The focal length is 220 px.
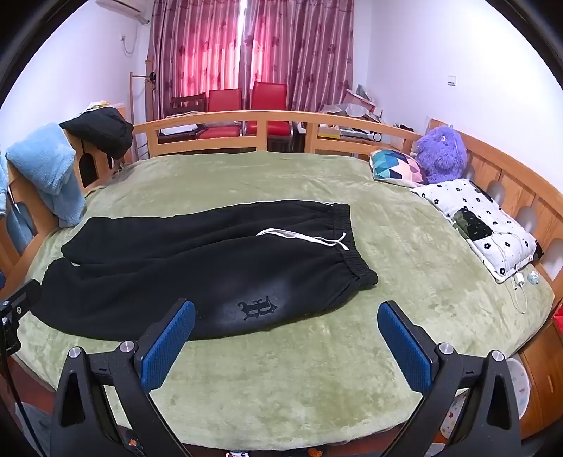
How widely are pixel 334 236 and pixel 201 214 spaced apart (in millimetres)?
386

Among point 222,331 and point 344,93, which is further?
point 344,93

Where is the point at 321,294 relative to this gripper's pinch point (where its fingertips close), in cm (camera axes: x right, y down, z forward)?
(6.8, 7.1, 28.2)

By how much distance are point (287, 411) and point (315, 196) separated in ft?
2.243

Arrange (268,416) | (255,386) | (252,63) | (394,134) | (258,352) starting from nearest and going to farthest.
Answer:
(268,416) → (255,386) → (258,352) → (394,134) → (252,63)

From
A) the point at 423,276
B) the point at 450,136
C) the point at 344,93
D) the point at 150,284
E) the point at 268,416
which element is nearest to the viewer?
the point at 268,416

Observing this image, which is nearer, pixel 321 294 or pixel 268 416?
pixel 268 416

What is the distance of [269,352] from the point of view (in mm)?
326

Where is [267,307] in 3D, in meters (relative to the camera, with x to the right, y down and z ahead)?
(-0.034, 0.128, 0.392)

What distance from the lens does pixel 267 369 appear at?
0.301 m

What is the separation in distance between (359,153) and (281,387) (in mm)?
1258

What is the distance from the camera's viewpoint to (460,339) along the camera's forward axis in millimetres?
323

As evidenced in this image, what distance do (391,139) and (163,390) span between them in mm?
1997

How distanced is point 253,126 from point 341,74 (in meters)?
1.337

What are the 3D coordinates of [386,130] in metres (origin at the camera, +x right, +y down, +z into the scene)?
(0.607, -0.663, 1.098)

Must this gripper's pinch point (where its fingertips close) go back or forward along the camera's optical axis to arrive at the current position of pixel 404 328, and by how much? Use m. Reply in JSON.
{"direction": "back", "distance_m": 0.049}

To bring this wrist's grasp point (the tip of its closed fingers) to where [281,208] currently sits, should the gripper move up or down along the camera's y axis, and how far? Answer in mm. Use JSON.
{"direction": "up", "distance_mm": 125}

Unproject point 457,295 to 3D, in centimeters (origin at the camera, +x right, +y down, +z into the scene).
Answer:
(44.6, 14.5, 42.1)

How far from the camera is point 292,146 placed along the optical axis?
185.6 centimetres

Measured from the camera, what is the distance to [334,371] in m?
0.300

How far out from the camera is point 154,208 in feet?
2.191

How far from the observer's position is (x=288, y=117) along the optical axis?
1029mm

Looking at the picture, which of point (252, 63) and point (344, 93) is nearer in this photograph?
point (252, 63)

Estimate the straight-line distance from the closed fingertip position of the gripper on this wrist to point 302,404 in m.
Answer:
0.247

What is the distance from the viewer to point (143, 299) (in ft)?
1.163

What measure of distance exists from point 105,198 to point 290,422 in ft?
3.530

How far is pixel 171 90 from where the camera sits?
1792 millimetres
